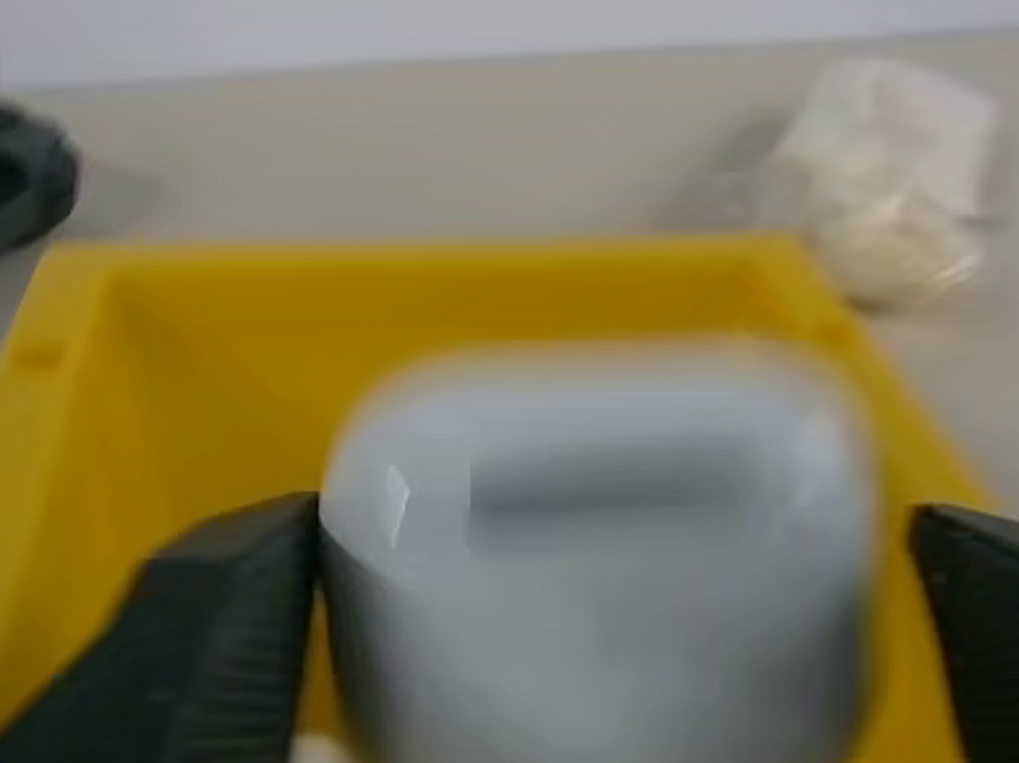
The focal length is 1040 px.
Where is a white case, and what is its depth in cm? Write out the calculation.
Location: (602, 581)
Edge pixels: (336, 611), (877, 562)
Span in pixels = sqrt((877 - 336)**2 + (611 - 562)**2) = 543 px
Actual span ~ 4.8 cm
Depth = focal length * actual span / span in pixels = 1040 * 4.8 / 543 = 9.2 cm
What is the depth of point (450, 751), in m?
0.090
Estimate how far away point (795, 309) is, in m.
0.184
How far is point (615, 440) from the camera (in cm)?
8.8
